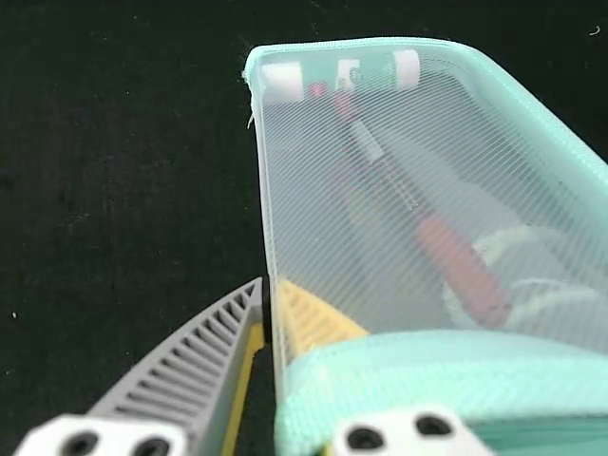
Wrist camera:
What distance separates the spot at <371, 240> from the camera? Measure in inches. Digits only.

6.8

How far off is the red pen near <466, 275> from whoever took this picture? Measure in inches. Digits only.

6.7

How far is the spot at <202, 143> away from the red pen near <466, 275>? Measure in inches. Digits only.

5.4

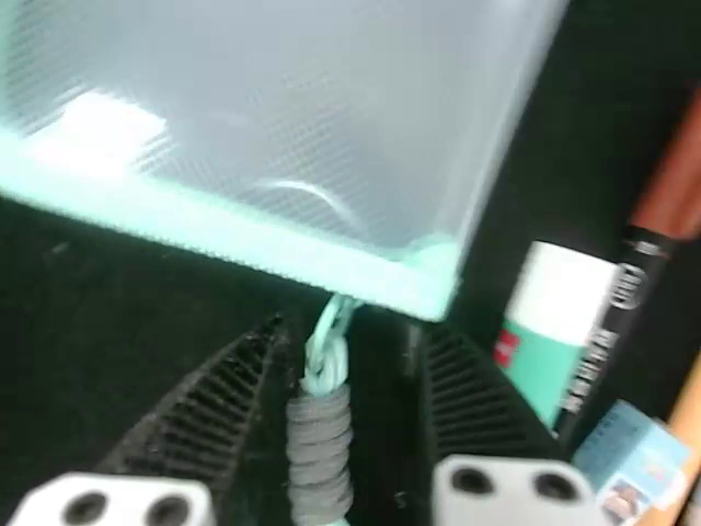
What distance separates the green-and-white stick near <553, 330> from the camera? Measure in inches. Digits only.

4.8

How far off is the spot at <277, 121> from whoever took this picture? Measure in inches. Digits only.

5.0

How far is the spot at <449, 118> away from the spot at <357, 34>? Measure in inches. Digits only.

1.2

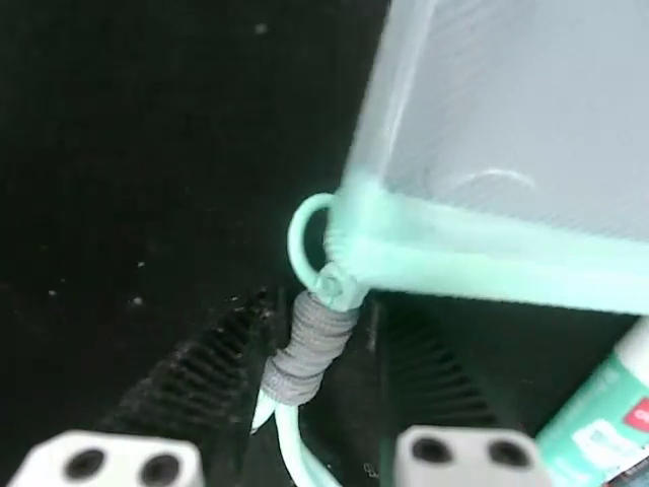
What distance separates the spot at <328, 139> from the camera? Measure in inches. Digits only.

4.2

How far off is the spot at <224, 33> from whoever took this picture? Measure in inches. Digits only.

3.8

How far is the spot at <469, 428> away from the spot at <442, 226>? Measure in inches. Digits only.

1.8

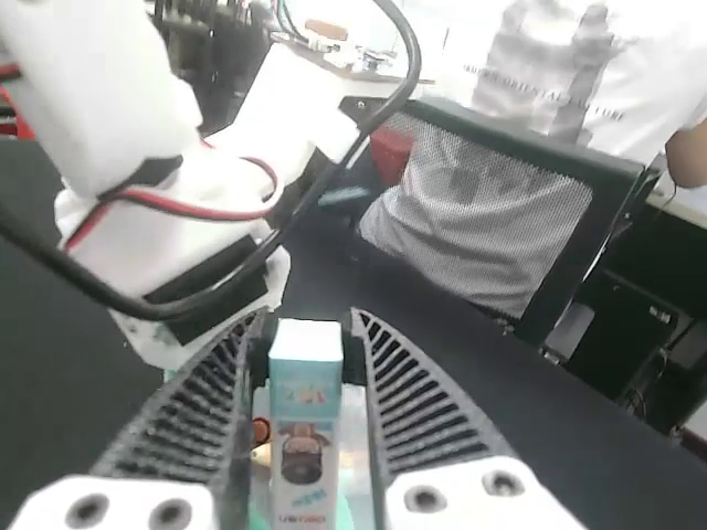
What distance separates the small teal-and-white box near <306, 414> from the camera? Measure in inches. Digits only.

4.9

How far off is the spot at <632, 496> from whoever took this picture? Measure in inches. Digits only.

14.4

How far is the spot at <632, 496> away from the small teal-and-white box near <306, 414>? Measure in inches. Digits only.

13.9

